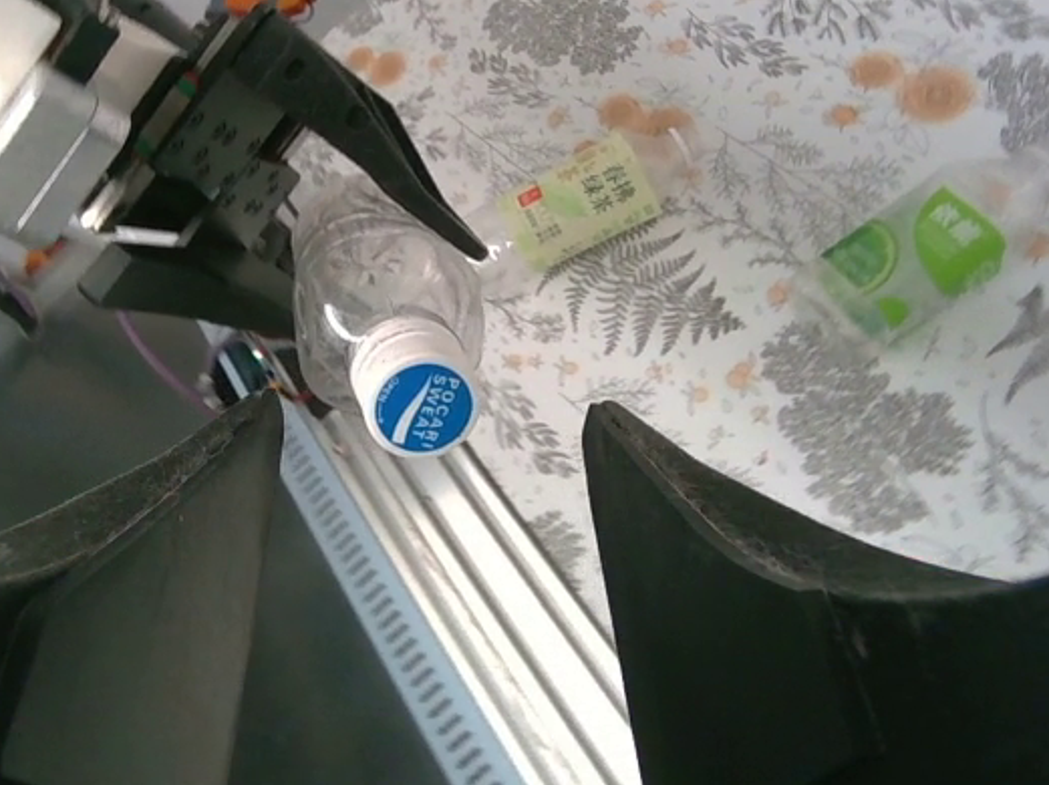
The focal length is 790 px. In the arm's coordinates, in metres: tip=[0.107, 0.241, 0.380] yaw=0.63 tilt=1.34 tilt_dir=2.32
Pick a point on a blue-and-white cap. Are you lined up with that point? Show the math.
Blue-and-white cap: pixel (413, 405)
Spot straight below the gripper: (729, 596)
Error right in the picture ≈ -0.024 m
Error up in the picture ≈ 0.016 m
Picture right, in the arm's axes = (cos(yaw), sin(yaw)) = (cos(0.63), sin(0.63)) = (0.808, 0.589)
Picture up, in the arm's axes = (-sin(yaw), cos(yaw)) = (-0.589, 0.808)
Move = error right · picture right + error up · picture up = -0.024 · (0.808, 0.589) + 0.016 · (-0.589, 0.808) = (-0.029, -0.001) m
New position = tip + move = (0.107, 0.241) + (-0.029, -0.001) = (0.078, 0.240) m
Distance to move = √((-0.029)² + (-0.001)²) = 0.029 m
Lined up (within 0.02 m)? 0.029 ≥ 0.02, so no
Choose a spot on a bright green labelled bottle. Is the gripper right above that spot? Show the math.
Bright green labelled bottle: pixel (911, 254)
Spot straight below the gripper: (729, 596)
Error right in the picture ≈ 0.126 m
Error up in the picture ≈ 0.162 m
Picture right, in the arm's axes = (cos(yaw), sin(yaw)) = (cos(0.63), sin(0.63)) = (0.808, 0.589)
Picture up, in the arm's axes = (-sin(yaw), cos(yaw)) = (-0.589, 0.808)
Move = error right · picture right + error up · picture up = 0.126 · (0.808, 0.589) + 0.162 · (-0.589, 0.808) = (0.006, 0.205) m
New position = tip + move = (0.107, 0.241) + (0.006, 0.205) = (0.113, 0.446) m
Distance to move = √(0.006² + 0.205²) = 0.205 m
Lined up (within 0.02 m)? 0.205 ≥ 0.02, so no
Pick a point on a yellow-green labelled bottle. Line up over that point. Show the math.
Yellow-green labelled bottle: pixel (578, 202)
Spot straight below the gripper: (729, 596)
Error right in the picture ≈ -0.053 m
Error up in the picture ≈ 0.248 m
Picture right, in the arm's axes = (cos(yaw), sin(yaw)) = (cos(0.63), sin(0.63)) = (0.808, 0.589)
Picture up, in the arm's axes = (-sin(yaw), cos(yaw)) = (-0.589, 0.808)
Move = error right · picture right + error up · picture up = -0.053 · (0.808, 0.589) + 0.248 · (-0.589, 0.808) = (-0.189, 0.169) m
New position = tip + move = (0.107, 0.241) + (-0.189, 0.169) = (-0.082, 0.410) m
Distance to move = √((-0.189)² + 0.169²) = 0.254 m
Lined up already (within 0.02 m)? 0.254 ≥ 0.02, so no
